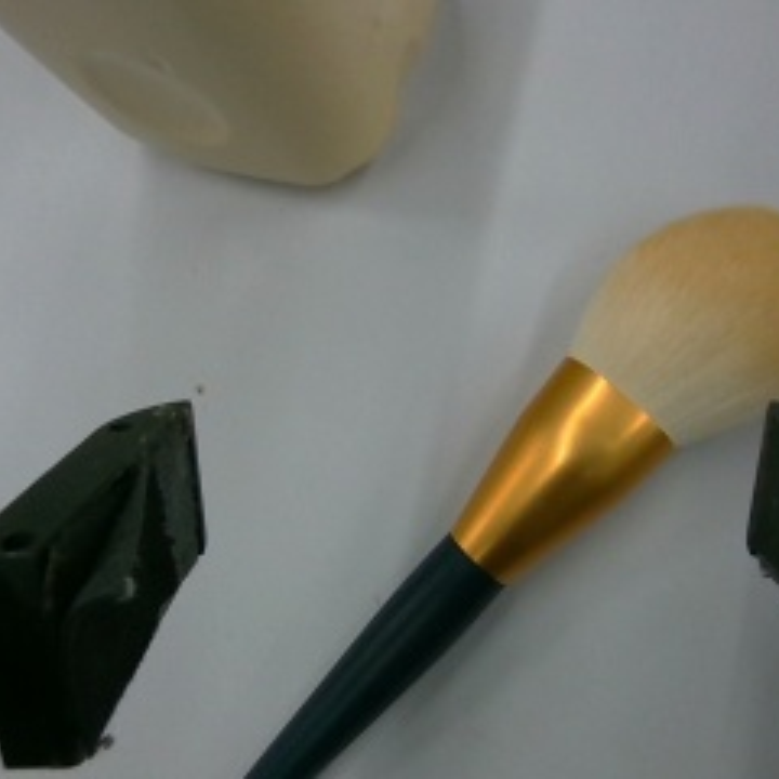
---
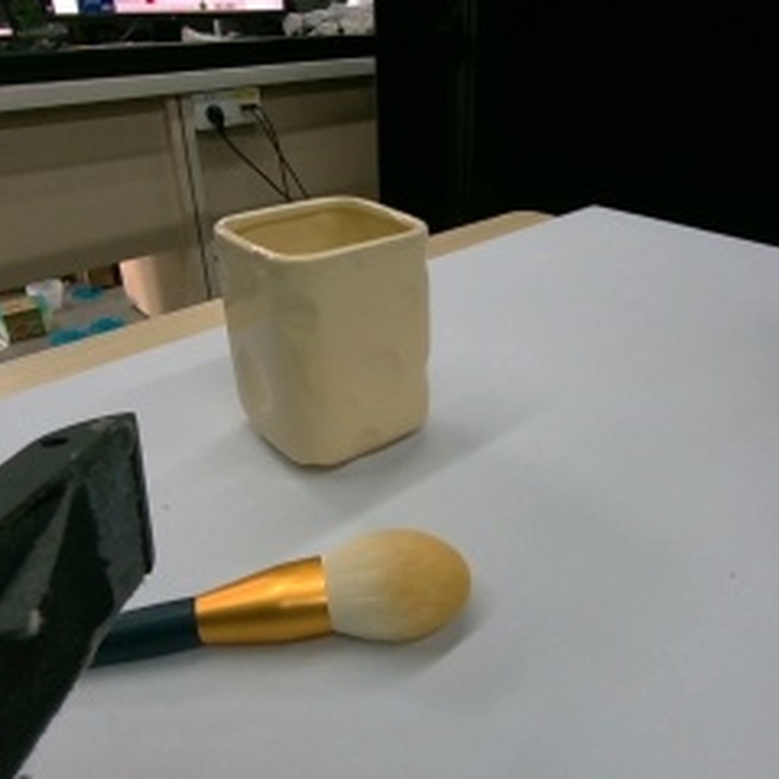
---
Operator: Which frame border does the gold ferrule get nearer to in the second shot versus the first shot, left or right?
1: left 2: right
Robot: 1: left
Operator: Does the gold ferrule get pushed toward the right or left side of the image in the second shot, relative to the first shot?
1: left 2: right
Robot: 1: left
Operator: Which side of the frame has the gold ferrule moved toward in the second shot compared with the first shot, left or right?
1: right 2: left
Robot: 2: left
